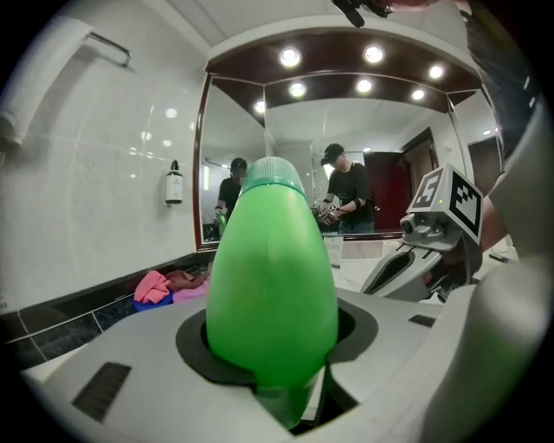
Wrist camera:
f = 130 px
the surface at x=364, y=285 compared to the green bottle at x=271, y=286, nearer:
the green bottle at x=271, y=286
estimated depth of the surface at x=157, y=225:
38.2 cm
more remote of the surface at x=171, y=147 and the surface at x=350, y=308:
the surface at x=171, y=147
